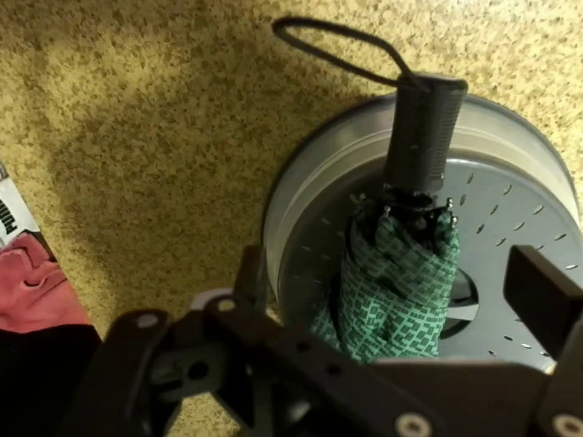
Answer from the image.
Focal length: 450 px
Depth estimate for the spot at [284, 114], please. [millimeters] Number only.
346

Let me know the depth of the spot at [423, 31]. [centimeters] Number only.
31.1

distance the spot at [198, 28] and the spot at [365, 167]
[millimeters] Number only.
164

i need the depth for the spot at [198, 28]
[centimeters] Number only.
32.9

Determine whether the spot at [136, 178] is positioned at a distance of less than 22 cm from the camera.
no

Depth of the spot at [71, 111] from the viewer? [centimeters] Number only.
36.6

